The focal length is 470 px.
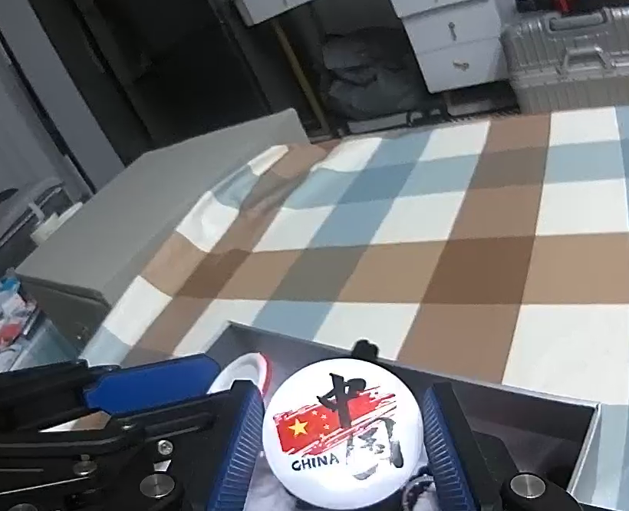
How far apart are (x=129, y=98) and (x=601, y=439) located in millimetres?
2684

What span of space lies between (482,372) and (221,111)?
2077mm

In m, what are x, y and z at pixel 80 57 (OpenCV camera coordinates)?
(-1.362, -1.145, 2.320)

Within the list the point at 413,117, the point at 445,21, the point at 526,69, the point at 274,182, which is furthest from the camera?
the point at 413,117

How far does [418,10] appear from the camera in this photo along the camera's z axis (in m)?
1.420

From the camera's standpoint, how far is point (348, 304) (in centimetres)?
31.4

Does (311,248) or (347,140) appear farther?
(347,140)

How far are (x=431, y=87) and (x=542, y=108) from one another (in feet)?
1.675

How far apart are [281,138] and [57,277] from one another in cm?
33.3

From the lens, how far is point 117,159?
2.764 m

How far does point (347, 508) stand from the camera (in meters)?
0.105

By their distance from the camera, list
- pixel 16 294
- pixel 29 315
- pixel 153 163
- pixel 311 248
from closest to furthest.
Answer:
1. pixel 311 248
2. pixel 153 163
3. pixel 29 315
4. pixel 16 294

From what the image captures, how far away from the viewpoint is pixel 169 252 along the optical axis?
463 millimetres

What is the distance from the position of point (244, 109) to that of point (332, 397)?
2.040 meters

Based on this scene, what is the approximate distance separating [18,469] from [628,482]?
213 mm

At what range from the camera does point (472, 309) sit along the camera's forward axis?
25.9cm

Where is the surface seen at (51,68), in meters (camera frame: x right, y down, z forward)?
(-1.643, -1.163, 2.450)

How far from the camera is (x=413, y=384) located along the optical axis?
16.5 cm

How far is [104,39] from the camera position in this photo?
217.7 centimetres

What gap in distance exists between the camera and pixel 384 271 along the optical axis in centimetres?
32.6

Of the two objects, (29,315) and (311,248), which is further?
(29,315)

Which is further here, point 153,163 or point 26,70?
point 26,70

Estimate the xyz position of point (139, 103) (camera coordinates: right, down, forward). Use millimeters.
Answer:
(-961, -830, 2365)
